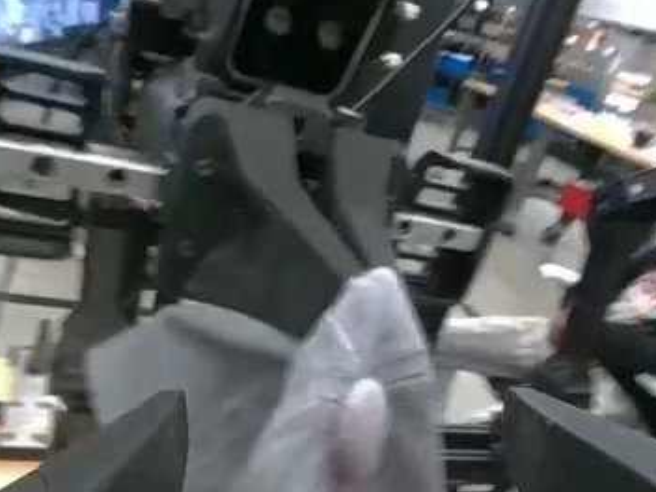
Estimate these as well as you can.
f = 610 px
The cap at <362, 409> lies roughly 0.7 cm from the fingertips.
